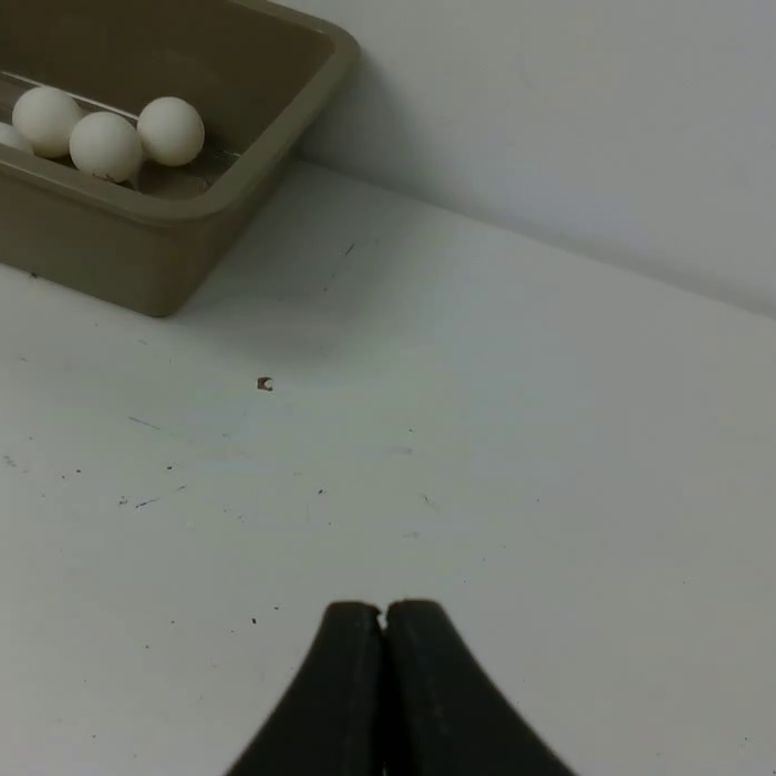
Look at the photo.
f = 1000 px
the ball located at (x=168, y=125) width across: 39 mm
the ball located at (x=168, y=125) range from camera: 598 mm
